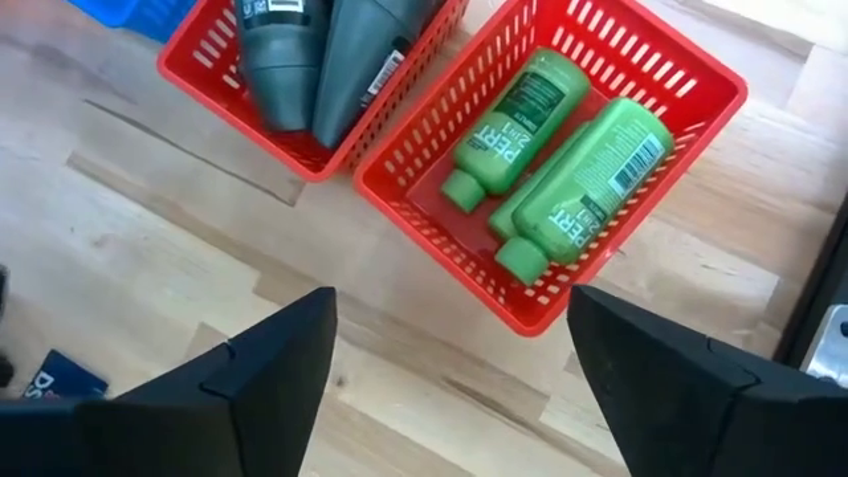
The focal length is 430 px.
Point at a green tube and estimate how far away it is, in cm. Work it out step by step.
Pixel: (508, 137)
Endpoints: (454, 201), (570, 61)
Size in pixels = √((570 - 454)² + (201 - 61)²) = 182 px
True size ≈ 9.8 cm
Distance from the camera = focal length · true size / size in pixels = 430 · 9.8 / 182 = 23.2 cm
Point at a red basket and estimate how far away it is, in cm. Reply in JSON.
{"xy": [643, 64], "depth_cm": 22.3}
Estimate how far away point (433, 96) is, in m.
0.20
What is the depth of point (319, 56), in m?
0.21
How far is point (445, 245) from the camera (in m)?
0.22
